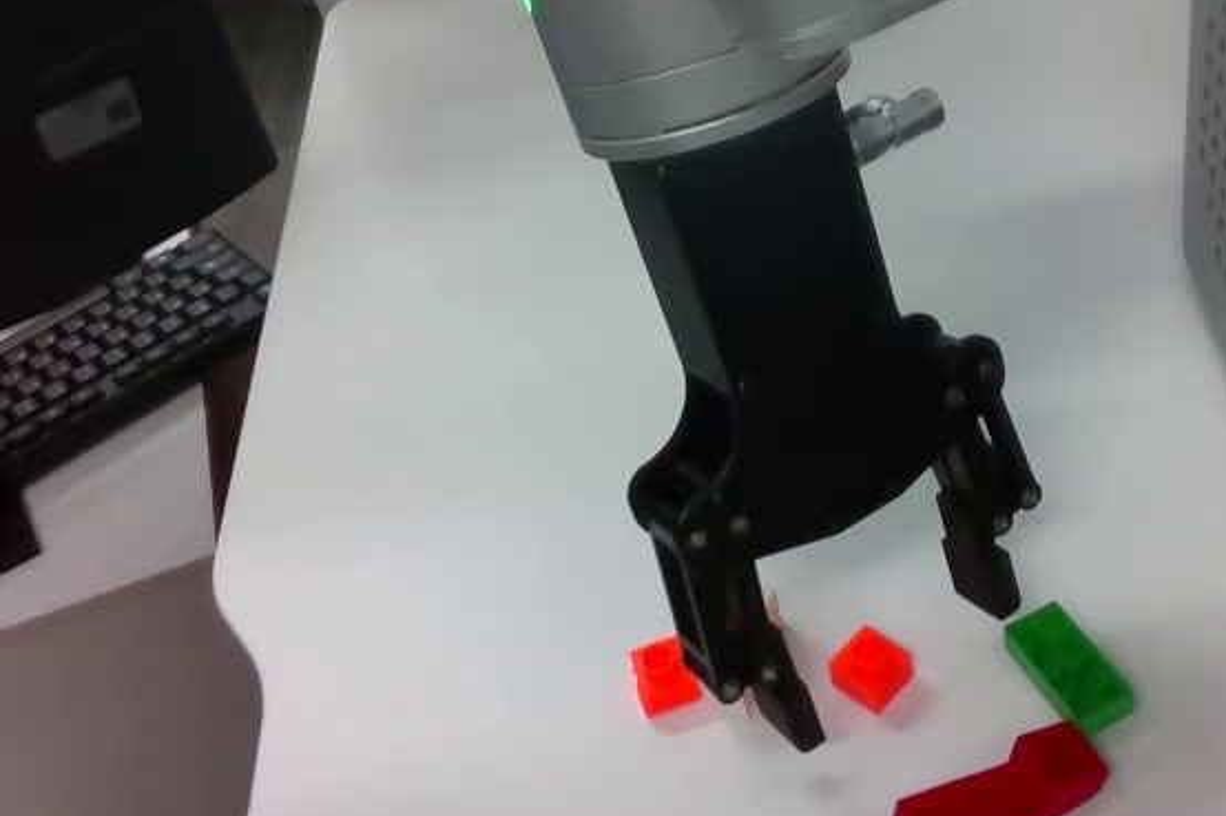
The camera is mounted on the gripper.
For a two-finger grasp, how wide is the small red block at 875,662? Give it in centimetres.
roughly 1.9 centimetres
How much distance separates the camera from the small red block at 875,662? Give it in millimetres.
roughly 340 millimetres
